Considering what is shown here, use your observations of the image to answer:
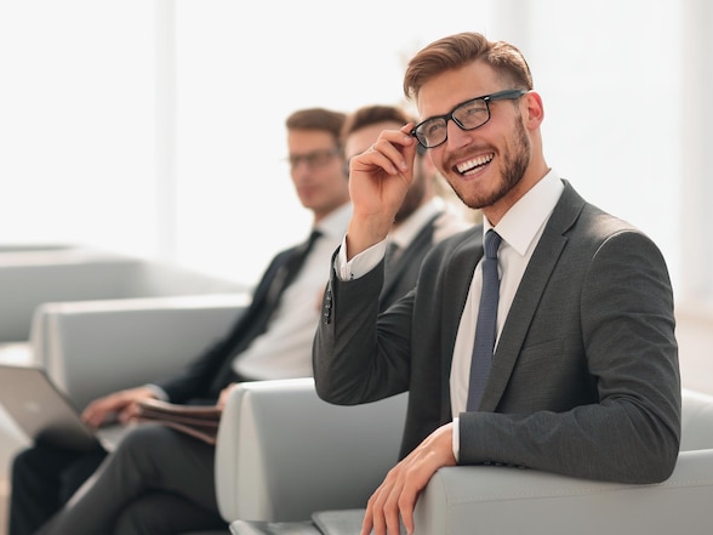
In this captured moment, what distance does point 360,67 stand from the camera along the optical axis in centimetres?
700

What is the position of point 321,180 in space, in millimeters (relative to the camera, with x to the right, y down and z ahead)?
(-107, -271, 3697)

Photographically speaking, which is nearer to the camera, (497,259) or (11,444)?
(497,259)

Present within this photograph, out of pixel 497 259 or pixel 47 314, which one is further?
pixel 47 314

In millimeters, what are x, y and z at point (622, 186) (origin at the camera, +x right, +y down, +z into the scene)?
(1138, -347, 5105)

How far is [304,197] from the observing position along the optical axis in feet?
12.2

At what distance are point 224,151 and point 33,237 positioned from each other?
5.74 feet

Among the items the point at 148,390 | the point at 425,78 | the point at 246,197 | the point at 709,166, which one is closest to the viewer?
the point at 425,78

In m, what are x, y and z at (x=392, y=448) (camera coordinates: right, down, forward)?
(0.08, 0.39, 2.58)

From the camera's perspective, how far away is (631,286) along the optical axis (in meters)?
1.81

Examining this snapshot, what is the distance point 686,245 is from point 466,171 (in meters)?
2.81

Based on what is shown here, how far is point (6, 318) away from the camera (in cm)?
545

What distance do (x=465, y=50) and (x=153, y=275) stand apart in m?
3.67

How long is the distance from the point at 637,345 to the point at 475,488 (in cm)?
32

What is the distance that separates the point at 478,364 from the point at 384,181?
391 millimetres

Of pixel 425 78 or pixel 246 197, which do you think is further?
pixel 246 197

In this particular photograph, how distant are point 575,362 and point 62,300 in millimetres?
4081

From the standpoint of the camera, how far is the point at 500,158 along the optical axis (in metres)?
2.05

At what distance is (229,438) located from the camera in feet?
8.36

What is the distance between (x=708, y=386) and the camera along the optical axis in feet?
11.9

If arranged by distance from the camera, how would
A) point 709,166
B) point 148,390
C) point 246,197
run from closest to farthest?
point 148,390, point 709,166, point 246,197

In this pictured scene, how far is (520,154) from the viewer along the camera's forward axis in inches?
81.5

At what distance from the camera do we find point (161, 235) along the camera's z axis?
887 centimetres
